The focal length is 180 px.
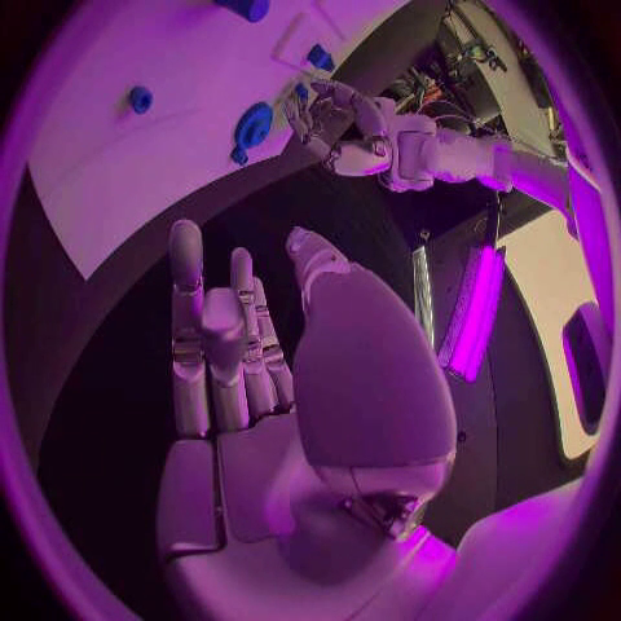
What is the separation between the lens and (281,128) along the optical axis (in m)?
0.249

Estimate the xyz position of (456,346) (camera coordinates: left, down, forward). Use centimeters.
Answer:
(-45.3, 9.0, 41.3)

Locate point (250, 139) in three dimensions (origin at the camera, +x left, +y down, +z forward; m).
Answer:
(0.077, -0.185, 0.188)

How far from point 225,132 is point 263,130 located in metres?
0.055

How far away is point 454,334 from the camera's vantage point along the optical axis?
439mm

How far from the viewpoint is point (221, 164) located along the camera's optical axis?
20.4 centimetres

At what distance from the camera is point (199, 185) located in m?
0.195

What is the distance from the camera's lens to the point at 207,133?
0.450 feet

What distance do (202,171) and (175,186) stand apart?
4.2 cm

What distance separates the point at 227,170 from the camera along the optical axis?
0.737ft

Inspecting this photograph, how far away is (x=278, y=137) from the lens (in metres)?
0.270

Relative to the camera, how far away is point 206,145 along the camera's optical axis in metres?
0.150

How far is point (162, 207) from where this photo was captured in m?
0.159

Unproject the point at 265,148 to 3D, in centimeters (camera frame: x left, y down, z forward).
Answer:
(7.6, -24.0, 26.8)
